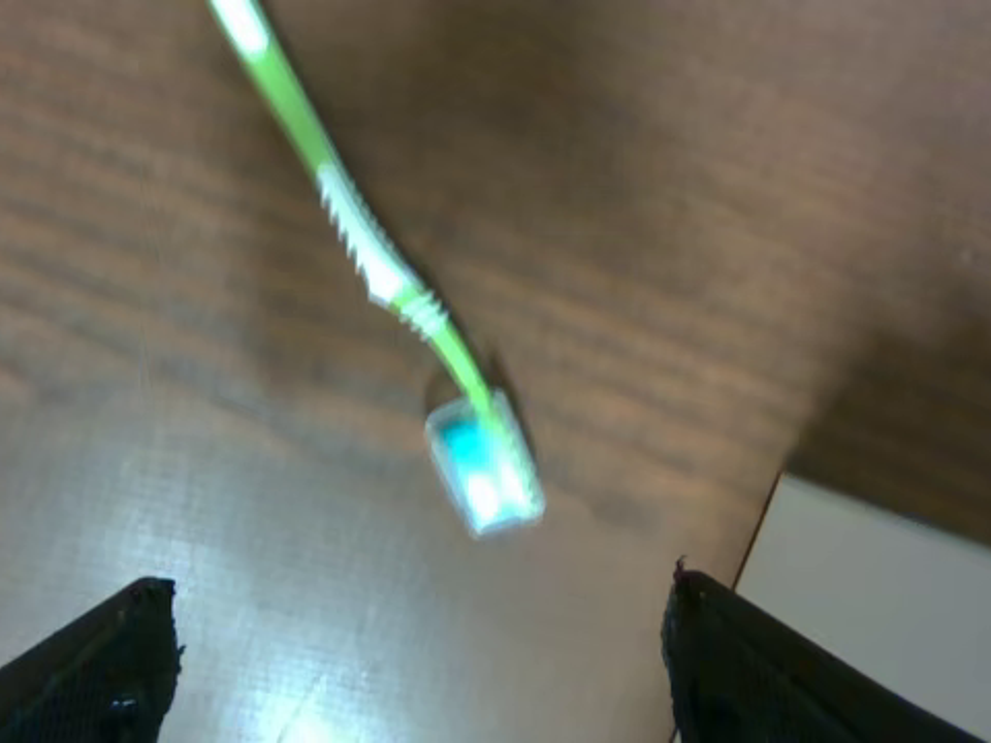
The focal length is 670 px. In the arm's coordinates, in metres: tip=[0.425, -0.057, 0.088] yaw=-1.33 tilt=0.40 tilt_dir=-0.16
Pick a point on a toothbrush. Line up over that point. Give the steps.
Toothbrush: pixel (399, 292)
Going straight down, the gripper lands at: (348, 462)
Offset right in the image ≈ 0.014 m
Offset up in the image ≈ 0.048 m
Image right, in the arm's axes = (cos(yaw), sin(yaw)) = (cos(-1.33), sin(-1.33)) = (0.238, -0.971)
Image up, in the arm's axes = (-sin(yaw), cos(yaw)) = (0.971, 0.238)
Move = offset right × image right + offset up × image up = 0.014 × (0.238, -0.971) + 0.048 × (0.971, 0.238) = (0.050, -0.002) m
Target = tip + move = (0.425, -0.057) + (0.050, -0.002) = (0.475, -0.059) m
Distance to move = √(0.050² + (-0.002)²) = 0.050 m
Already lined up (within 0.02 m)? 0.050 ≥ 0.02, so no
